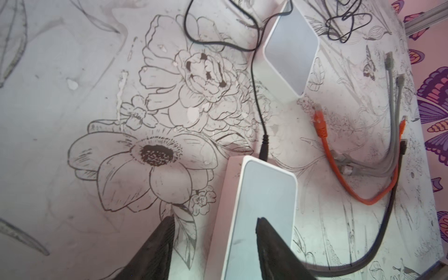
Which horizontal and vertical shift centers the end effector on the power lead located at (264,150)?
right by 4.8 cm / up by 1.0 cm

What is the depth gap between the gripper fingertips and the power lead located at (264,150), along the approach direction only?
about 6.6 cm

